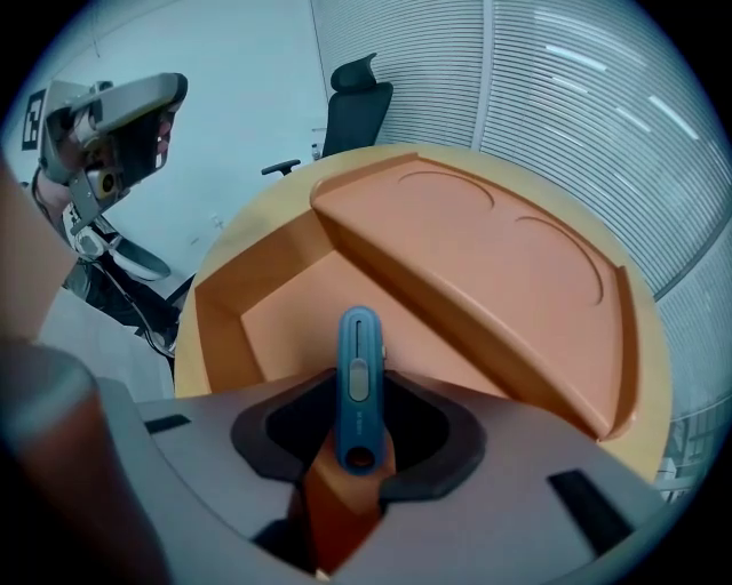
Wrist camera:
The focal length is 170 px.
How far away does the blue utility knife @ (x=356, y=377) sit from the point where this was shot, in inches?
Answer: Roughly 3.8 in.
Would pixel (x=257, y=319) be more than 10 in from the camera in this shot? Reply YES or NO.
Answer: NO
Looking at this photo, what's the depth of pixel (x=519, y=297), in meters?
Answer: 0.071 m or so.
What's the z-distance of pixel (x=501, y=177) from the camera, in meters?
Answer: Somewhere near 0.345 m.
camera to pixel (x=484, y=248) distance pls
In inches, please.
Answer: Somewhere near 3.6 in.
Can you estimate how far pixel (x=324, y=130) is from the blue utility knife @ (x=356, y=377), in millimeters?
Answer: Just about 1704 mm.
